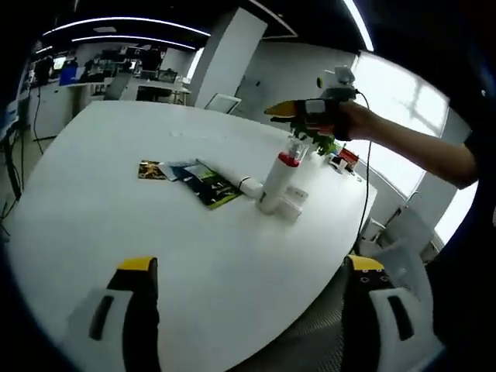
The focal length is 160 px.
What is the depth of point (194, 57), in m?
4.612
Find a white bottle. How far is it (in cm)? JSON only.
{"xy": [284, 167], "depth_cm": 29.6}
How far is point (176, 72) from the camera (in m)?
2.952
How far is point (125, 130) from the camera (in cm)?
39.8
